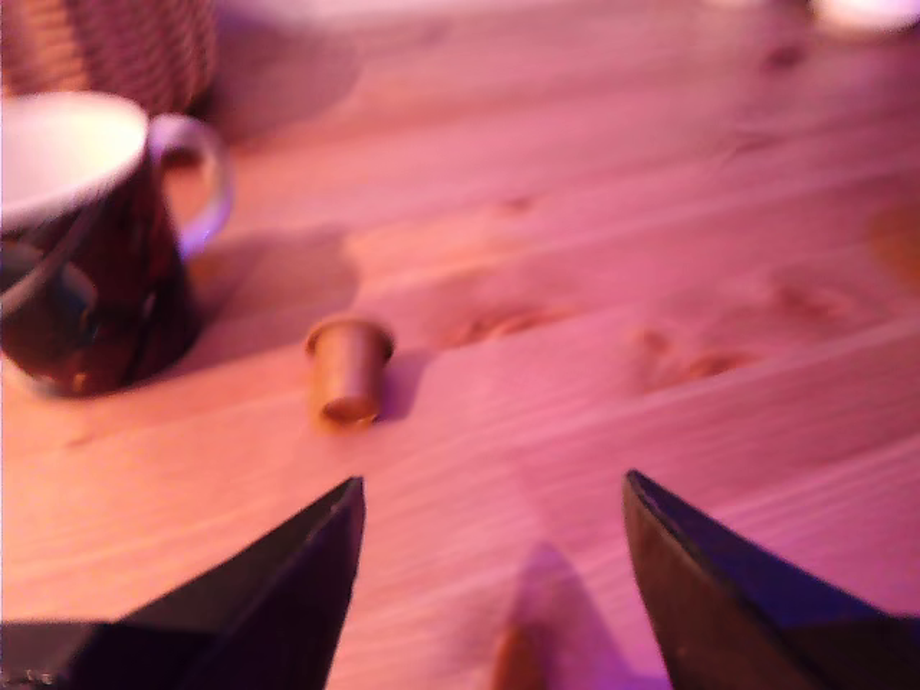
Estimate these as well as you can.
Prompt: To widen the gap between the dark mug and the toppled coffee capsule near x=350, y=348 by nudging only the toppled coffee capsule near x=350, y=348, which side of the toppled coffee capsule near x=350, y=348 do you touch, left or right, in the camera's view?
A. right B. left
Response: B. left

Prompt: Scanning sideways across the image, starting from which edge, left or right, would the dark mug turn up later?
A. left B. right
Response: B. right

Prompt: After a top-bottom mirror of this image, would the part of the wicker basket near x=148, y=51 sit in the left or right half?
A. left B. right
Response: A. left

